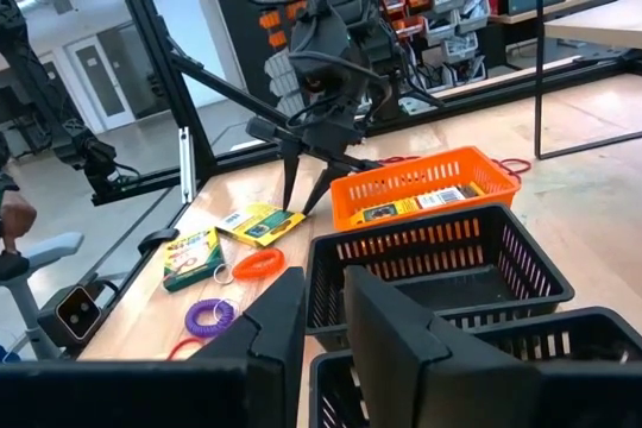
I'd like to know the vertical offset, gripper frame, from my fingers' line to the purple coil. 16.1 cm down in the tool frame.
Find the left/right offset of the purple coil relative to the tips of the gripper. For the purple coil: 8.5 cm left.
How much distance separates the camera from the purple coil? Looks like 38.3 cm.
